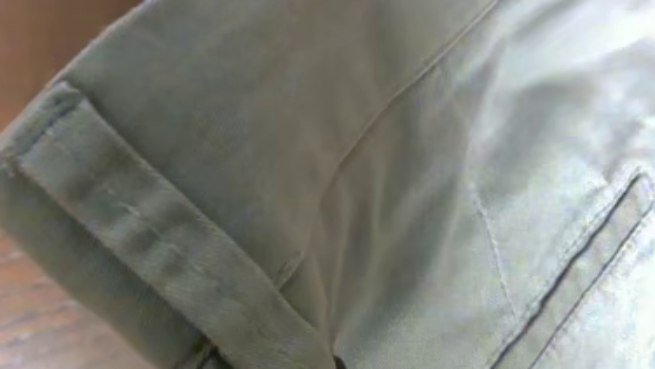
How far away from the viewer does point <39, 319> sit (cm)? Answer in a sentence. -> It's roughly 16.0 cm from the lens.
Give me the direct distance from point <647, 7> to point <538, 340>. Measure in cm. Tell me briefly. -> Looks like 15.1 cm.
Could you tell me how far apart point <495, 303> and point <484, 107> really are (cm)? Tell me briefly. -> About 7.6 cm apart.
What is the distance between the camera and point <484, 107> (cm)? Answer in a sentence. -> Point <484, 107> sits about 22.3 cm away.
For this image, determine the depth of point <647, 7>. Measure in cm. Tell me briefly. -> 25.3 cm or so.
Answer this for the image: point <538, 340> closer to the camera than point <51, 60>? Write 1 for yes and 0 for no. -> 0
